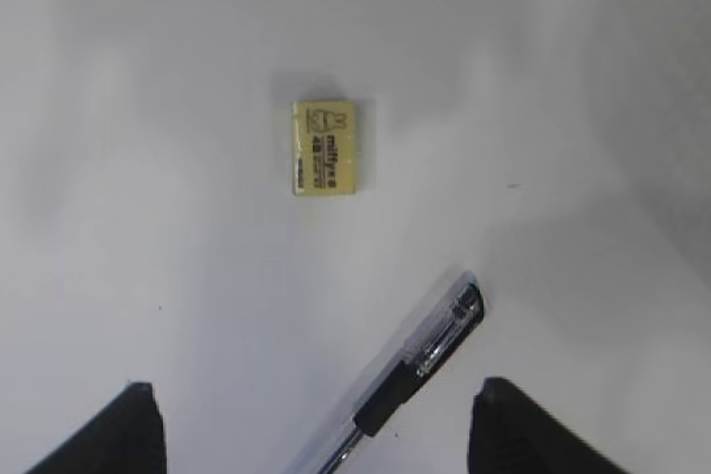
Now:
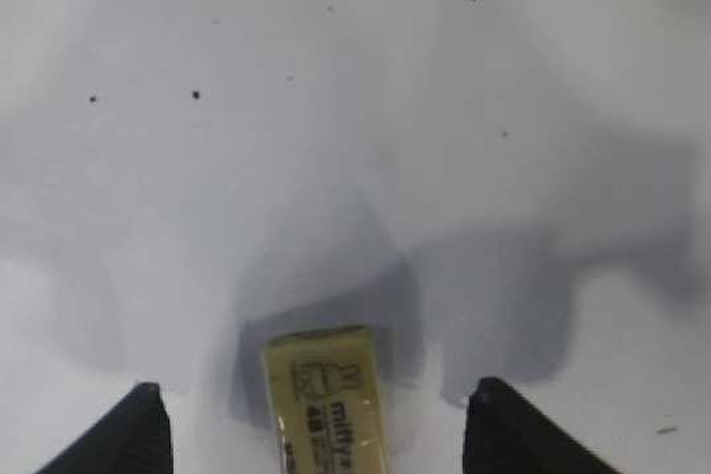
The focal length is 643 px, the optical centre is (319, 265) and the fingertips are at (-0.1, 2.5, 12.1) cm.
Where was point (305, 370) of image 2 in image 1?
[315, 114]
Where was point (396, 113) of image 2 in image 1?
out of view
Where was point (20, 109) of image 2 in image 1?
out of view
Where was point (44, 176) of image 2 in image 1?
out of view
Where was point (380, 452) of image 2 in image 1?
[352, 169]
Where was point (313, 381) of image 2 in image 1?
[318, 121]
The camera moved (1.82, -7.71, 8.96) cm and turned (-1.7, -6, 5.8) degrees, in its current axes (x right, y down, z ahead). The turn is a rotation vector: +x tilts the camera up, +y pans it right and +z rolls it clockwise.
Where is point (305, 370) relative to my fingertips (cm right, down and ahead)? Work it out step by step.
In image 1: (315, 114)
Lens distortion: small
Corrected for the turn = (315, 114) rotated by (1.7, 6, -5.8) degrees = (366, 91)
Parallax in y = 91 − 370 = -279 px
Pixels from centre = 91 − 265 = -174 px
Depth = (focal length × move down − pixels from centre × move ahead) ÷ parallax = (643 × (-7.71) − (-174) × 8.96) ÷ (-279) = (-4957.53 − (-1559.04)) ÷ (-279) = -3398.49 ÷ (-279) = 12.2 cm
Right of the camera = (x − centre x) × depth ÷ focal length = (305 − 319) × 12.2 ÷ 643 = -0.3 cm
Down from the camera = (y − centre y) × depth ÷ focal length = (370 − 265) × 12.2 ÷ 643 = 2.0 cm
From the fingertips = (right, down, depth) − fingertips = (-0.3, 2.0, 12.2) − (-0.1, 2.5, 12.1) = (-0.2, -0.5, 0.1) cm
Between the fingers? yes
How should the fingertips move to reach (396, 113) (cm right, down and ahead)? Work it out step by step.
In image 1: out of view, so can't triangulate
Estimated depth ≈ 12.5 cm
Right of the camera = (x − centre x) × depth ÷ focal length = (396 − 319) × 12.5 ÷ 643 = 1.5 cm
Down from the camera = (y − centre y) × depth ÷ focal length = (113 − 265) × 12.5 ÷ 643 = -3.0 cm
From the fingertips = (right, down, depth) − fingertips = (1.5, -3.0, 12.5) − (-0.1, 2.5, 12.1) = (1.6, -5.5, 0.4) cm
Between the fingers? no
